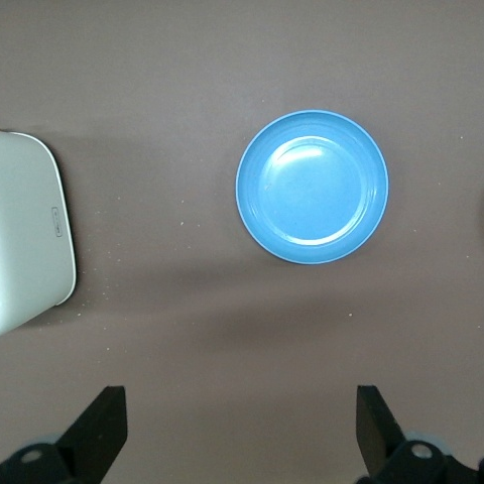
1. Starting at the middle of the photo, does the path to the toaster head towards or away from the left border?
Towards
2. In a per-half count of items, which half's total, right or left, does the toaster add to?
Left
